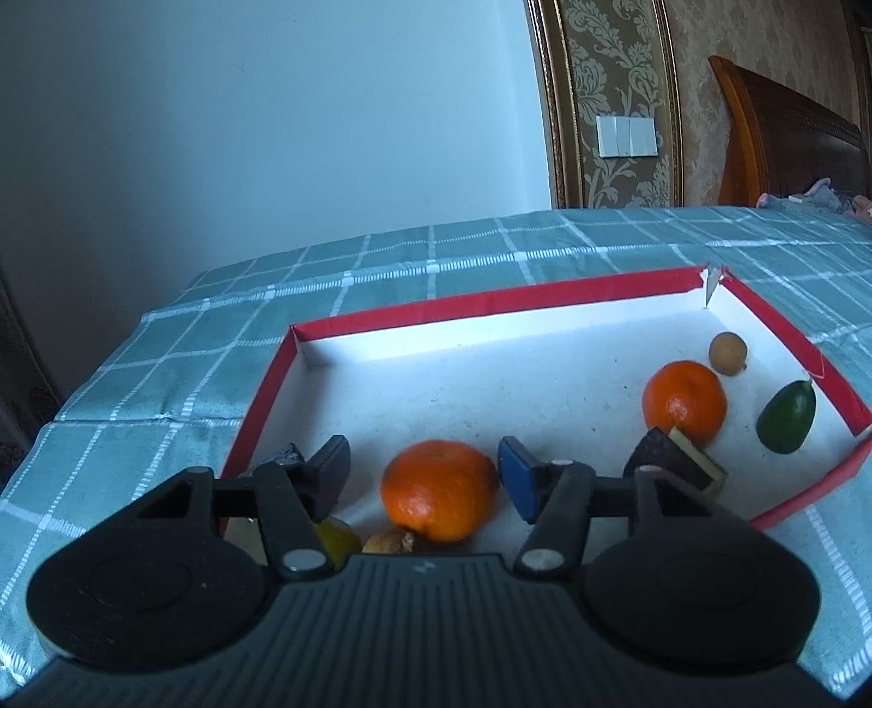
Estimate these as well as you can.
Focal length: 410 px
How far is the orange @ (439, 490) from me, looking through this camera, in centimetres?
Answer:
13.7 centimetres
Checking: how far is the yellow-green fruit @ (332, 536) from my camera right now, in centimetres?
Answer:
13.0 centimetres
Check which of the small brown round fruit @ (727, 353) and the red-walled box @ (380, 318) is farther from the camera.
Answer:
The red-walled box
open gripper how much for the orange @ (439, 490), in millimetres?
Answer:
44 millimetres
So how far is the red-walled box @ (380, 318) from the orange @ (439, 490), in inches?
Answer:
6.0 inches
